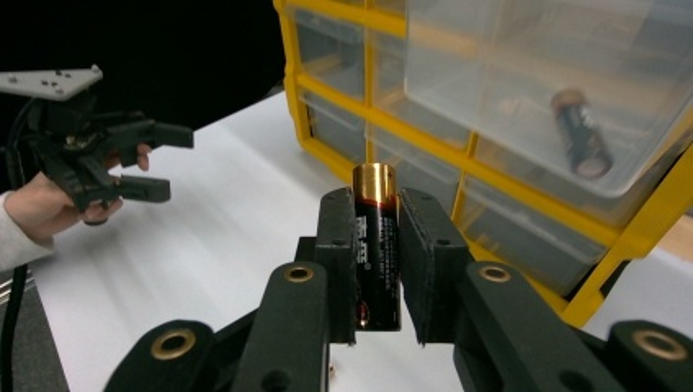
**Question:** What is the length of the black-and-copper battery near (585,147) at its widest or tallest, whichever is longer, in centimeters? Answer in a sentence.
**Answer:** The maximum extent of the black-and-copper battery near (585,147) is roughly 3.6 centimeters.

